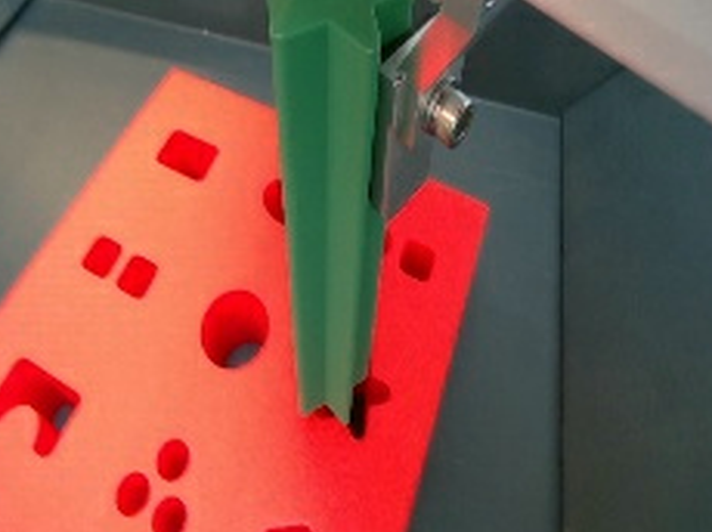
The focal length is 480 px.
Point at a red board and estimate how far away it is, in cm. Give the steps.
Pixel: (109, 434)
Opposite edges: (12, 291), (419, 473)
Span in the image = sqrt((419 - 12)**2 + (473 - 291)**2) = 446 px
Physical span ~ 22.8 cm
Distance = focal length * physical span / span in the image = 480 * 22.8 / 446 = 24.5 cm
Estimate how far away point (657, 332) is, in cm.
25.8
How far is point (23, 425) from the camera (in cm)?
23.2
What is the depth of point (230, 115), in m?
0.32
